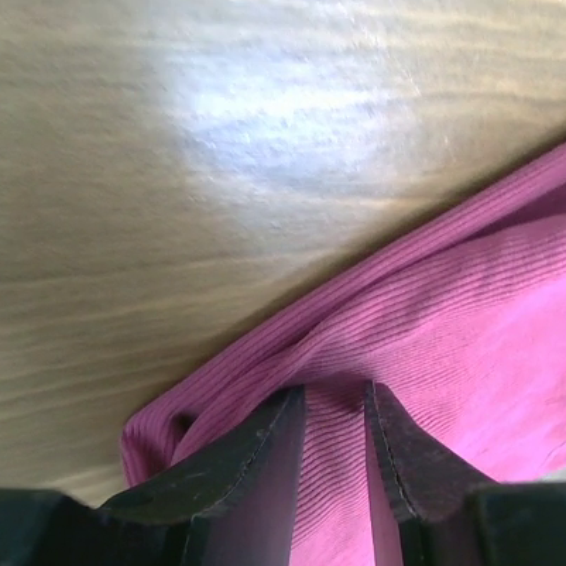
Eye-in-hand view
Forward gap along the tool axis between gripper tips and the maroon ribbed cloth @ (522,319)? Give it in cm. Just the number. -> 2.9
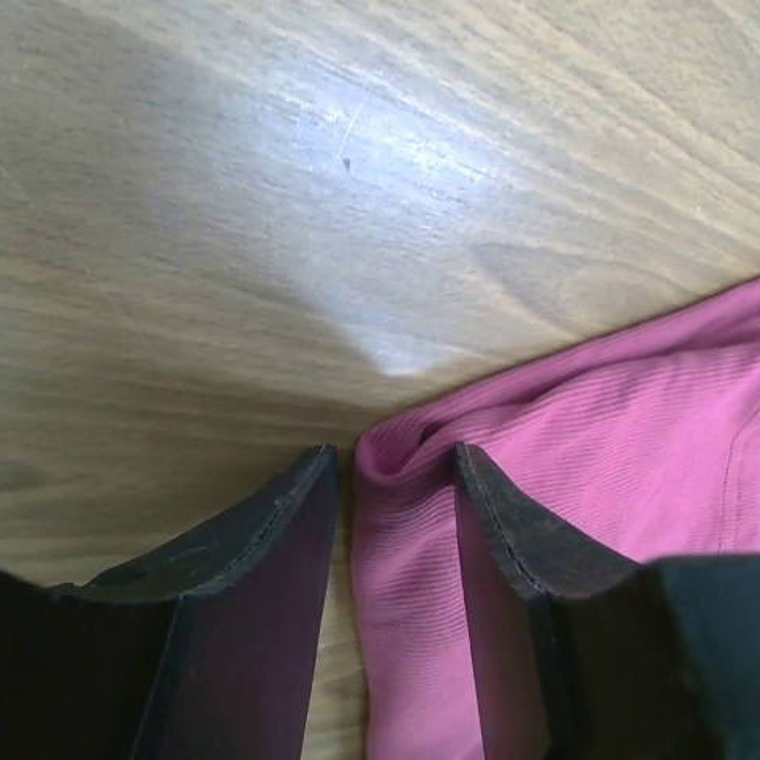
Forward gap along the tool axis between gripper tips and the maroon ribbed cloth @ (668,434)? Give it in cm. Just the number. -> 2.9
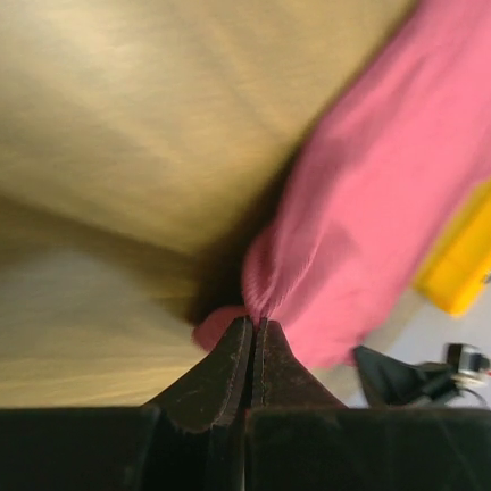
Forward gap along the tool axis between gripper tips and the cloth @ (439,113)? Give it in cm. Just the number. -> 15.4
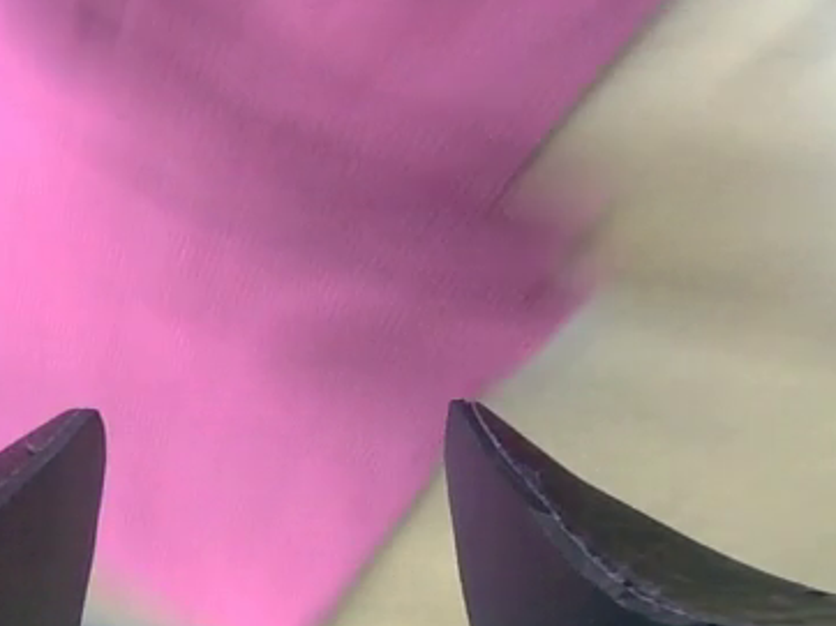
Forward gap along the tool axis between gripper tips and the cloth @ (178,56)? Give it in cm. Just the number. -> 8.7
